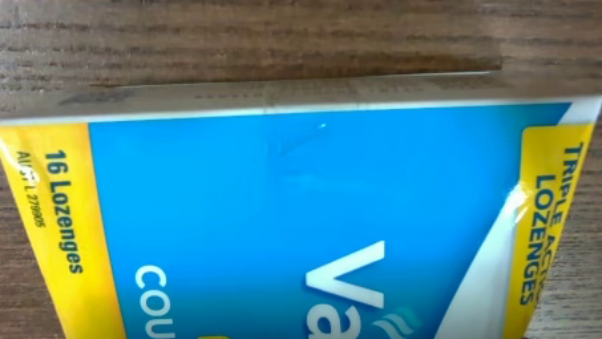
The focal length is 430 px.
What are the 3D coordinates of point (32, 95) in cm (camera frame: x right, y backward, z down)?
(-5.0, -8.2, -1.4)

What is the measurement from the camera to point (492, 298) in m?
0.07

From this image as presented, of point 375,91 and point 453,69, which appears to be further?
point 453,69

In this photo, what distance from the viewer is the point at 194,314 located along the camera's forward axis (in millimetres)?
63

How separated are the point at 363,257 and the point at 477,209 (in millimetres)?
17

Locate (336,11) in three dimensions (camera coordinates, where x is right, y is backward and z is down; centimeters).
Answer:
(0.7, -7.9, -2.9)

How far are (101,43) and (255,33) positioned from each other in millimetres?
28

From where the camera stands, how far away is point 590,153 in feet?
0.30

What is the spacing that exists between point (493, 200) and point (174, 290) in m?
0.05

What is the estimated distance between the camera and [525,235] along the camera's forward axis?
0.203ft

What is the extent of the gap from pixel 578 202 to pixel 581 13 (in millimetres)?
42

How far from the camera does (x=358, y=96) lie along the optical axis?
0.197 ft

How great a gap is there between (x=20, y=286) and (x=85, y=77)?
0.05m

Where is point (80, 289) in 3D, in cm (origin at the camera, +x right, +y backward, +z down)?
(-3.1, -6.1, 1.7)

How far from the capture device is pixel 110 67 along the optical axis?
0.265 ft

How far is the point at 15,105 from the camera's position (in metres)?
0.08

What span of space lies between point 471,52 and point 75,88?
0.07 m

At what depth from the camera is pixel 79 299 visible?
0.202ft

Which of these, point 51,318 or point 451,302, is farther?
point 51,318

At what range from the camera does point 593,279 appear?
0.10m
